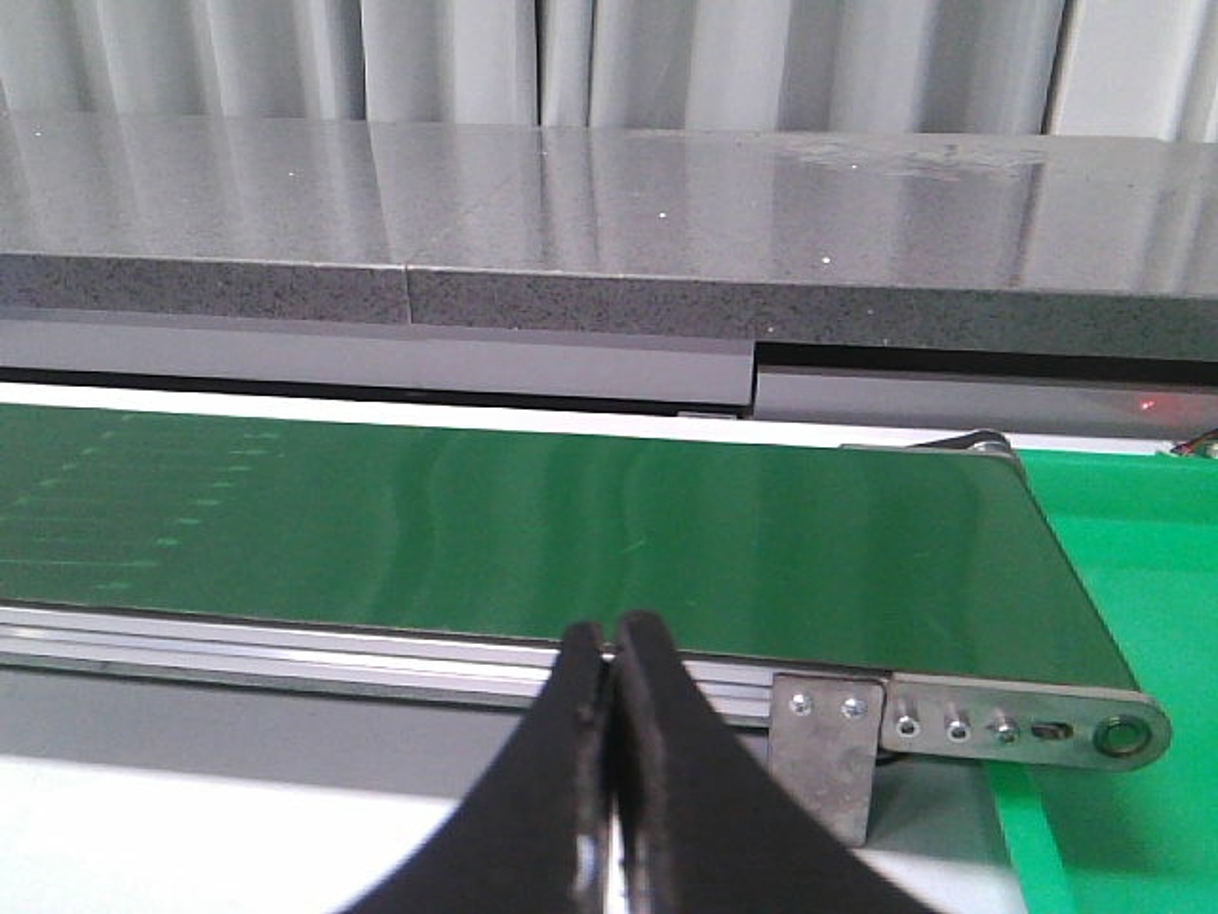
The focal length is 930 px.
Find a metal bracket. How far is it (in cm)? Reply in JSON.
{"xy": [826, 718], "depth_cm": 29.6}
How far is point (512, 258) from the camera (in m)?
0.618
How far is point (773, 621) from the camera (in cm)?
31.4
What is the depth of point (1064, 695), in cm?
28.3
